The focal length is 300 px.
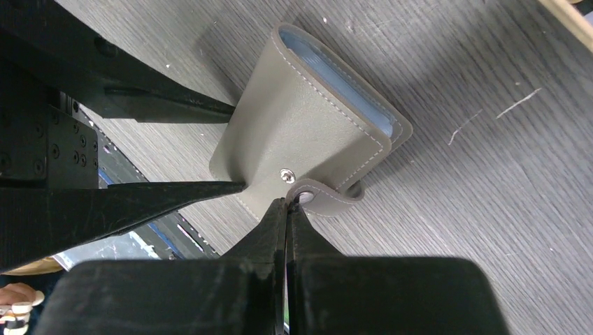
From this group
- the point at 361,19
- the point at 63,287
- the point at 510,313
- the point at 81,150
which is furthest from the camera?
the point at 510,313

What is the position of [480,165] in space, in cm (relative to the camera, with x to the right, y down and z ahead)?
(8.4, -0.3, 13.5)

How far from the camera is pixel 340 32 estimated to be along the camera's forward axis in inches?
5.23

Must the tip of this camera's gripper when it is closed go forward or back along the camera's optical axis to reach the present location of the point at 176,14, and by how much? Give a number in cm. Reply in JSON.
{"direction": "forward", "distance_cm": 1.9}

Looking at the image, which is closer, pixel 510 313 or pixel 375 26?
pixel 375 26

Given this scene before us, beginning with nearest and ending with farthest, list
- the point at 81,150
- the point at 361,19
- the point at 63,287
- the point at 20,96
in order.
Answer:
the point at 63,287
the point at 20,96
the point at 361,19
the point at 81,150

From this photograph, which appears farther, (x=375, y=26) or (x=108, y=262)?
(x=375, y=26)

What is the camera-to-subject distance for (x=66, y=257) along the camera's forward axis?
59.5 cm

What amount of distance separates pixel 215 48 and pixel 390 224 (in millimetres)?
142

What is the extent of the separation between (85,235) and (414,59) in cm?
14.1

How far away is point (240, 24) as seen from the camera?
15.4 centimetres

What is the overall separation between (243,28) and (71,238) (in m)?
0.120

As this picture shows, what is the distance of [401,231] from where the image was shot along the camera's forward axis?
176mm

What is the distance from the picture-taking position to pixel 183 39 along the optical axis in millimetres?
175

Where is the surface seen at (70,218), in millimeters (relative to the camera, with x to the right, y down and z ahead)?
(-73, 16, 98)

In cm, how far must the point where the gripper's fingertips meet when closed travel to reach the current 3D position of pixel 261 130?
4.0

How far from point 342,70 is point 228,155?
84 millimetres

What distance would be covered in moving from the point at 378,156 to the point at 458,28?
56 mm

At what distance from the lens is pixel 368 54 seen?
0.132 metres

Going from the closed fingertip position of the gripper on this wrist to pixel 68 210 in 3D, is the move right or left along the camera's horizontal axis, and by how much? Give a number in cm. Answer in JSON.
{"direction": "left", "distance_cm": 7.0}

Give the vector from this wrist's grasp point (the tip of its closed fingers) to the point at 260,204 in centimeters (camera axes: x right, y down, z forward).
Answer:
(-1.6, 0.2, 3.0)

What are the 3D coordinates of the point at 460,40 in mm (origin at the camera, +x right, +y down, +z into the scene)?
(64, -50, 114)

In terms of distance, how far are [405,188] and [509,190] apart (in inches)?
1.79

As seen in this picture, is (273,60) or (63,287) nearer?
(63,287)

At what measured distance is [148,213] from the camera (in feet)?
0.416

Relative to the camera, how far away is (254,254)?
8.4 cm

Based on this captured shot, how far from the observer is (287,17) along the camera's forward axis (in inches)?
5.52
